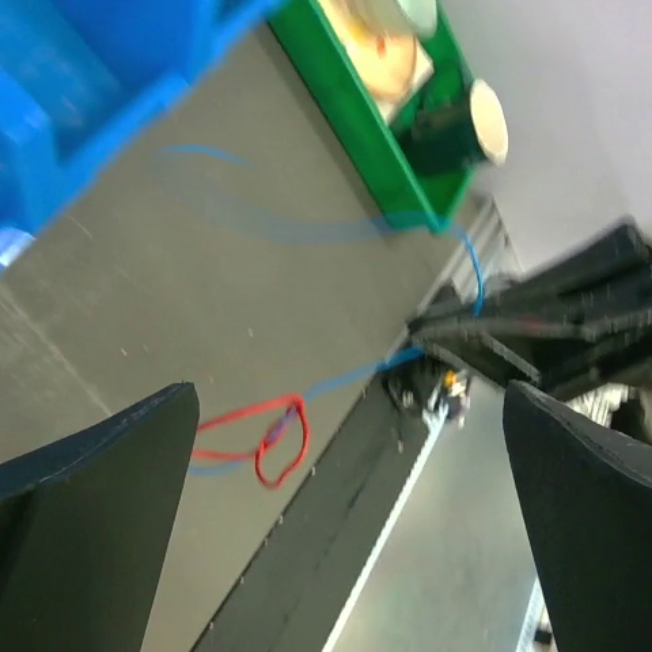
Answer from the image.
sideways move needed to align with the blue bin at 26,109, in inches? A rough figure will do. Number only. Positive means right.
-5
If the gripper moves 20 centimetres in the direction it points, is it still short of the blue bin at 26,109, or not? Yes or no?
no
